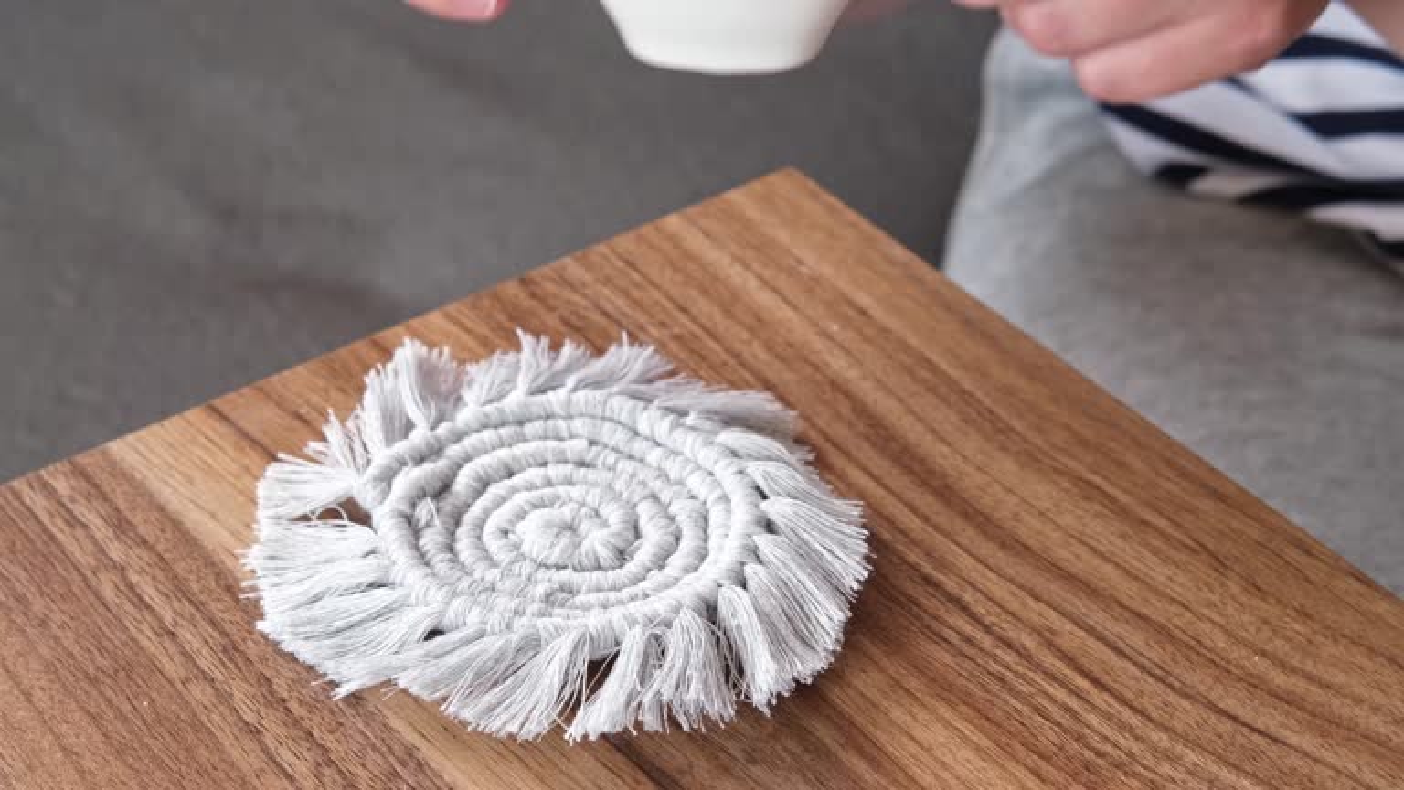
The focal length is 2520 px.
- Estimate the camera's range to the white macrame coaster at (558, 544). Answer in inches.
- 23.7 inches
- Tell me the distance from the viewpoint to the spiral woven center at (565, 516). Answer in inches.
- 24.0 inches
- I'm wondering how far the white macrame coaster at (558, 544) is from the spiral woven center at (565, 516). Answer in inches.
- 0.4 inches
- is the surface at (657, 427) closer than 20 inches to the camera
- No
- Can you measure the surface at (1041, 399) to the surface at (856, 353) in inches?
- 2.0 inches
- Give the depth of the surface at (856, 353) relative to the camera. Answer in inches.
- 26.6 inches
